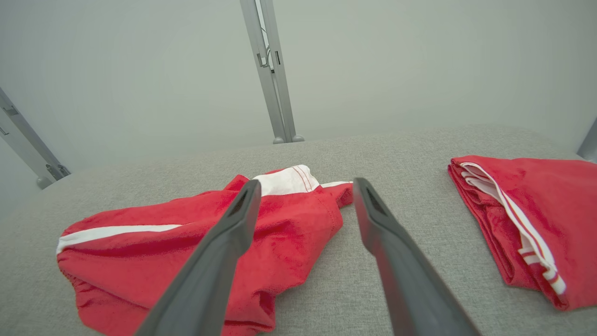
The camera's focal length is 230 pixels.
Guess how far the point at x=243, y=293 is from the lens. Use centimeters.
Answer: 16.8 cm
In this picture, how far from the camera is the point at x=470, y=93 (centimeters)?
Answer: 64.7 cm
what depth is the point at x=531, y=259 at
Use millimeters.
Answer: 191 mm
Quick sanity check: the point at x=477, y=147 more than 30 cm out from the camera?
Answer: yes
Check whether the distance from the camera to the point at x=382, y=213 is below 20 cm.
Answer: yes
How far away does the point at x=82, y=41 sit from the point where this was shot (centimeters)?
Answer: 67.6 cm
